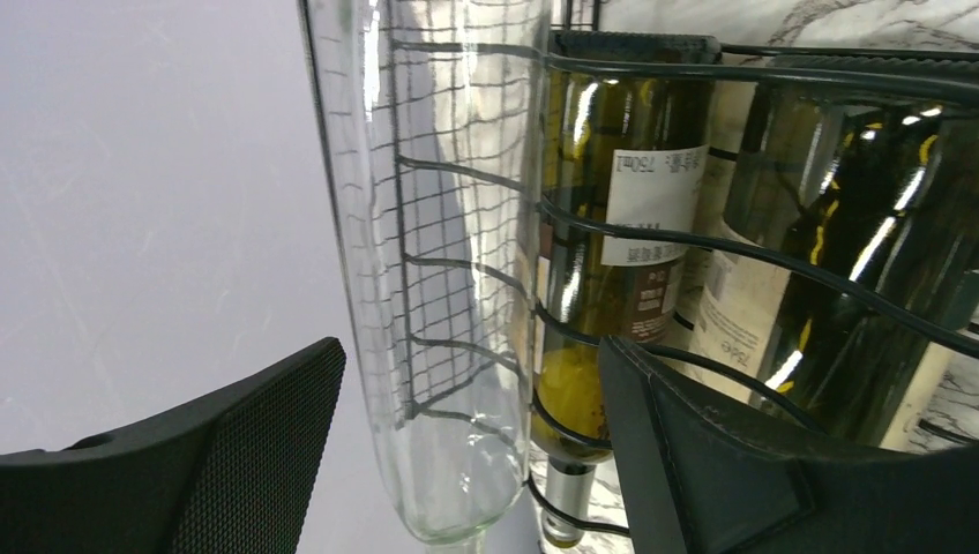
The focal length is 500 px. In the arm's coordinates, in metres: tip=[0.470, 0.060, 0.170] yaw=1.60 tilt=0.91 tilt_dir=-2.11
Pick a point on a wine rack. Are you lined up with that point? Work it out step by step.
Wine rack: at (426, 266)
Going straight down, the gripper lands at: (621, 272)
Error right in the image ~ -0.070 m
Error up in the image ~ -0.006 m
Image right, in the arm's axes = (cos(yaw), sin(yaw)) = (cos(1.60), sin(1.60)) = (-0.029, 1.000)
Image up, in the arm's axes = (-sin(yaw), cos(yaw)) = (-1.000, -0.029)
Move = error right * image right + error up * image up = -0.070 * (-0.029, 1.000) + (-0.006) * (-1.000, -0.029) = (0.008, -0.070) m
New position = tip + move = (0.470, 0.060) + (0.008, -0.070) = (0.478, -0.010) m
Length of the move = sqrt(0.008**2 + (-0.070)**2) = 0.070 m
Lined up (within 0.02 m)? 0.070 >= 0.02, so no
